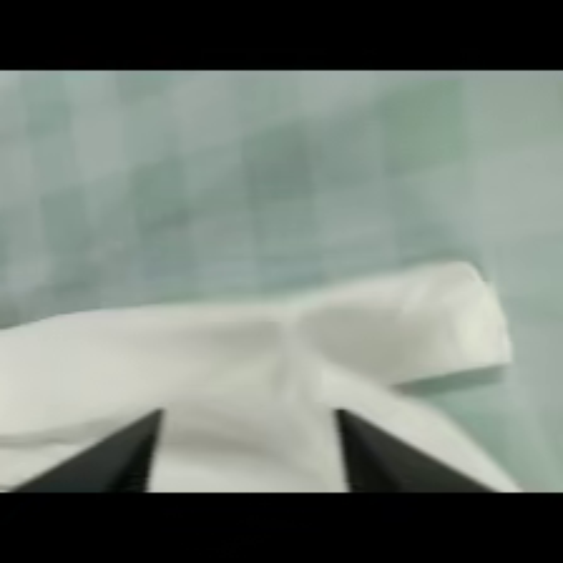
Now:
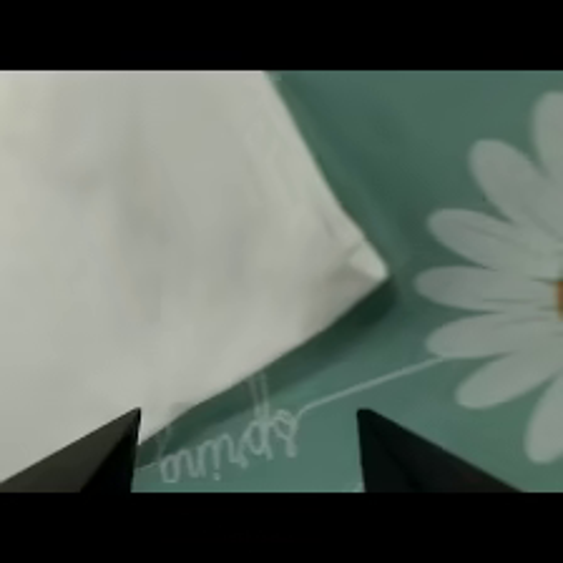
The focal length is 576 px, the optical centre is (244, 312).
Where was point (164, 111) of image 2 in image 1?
out of view
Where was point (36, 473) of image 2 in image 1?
on the gripper
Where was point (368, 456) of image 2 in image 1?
on the gripper
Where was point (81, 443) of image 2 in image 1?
on the gripper
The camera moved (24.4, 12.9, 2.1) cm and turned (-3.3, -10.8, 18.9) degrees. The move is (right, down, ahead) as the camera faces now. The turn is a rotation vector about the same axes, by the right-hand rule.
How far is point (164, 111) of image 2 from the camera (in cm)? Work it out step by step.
Same point in image 1: out of view, so can't triangulate
Estimated depth ~ 24.1 cm
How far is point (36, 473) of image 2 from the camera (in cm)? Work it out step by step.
Same point in image 1: it moves with the camera, so can't triangulate
Estimated depth ~ 14.0 cm
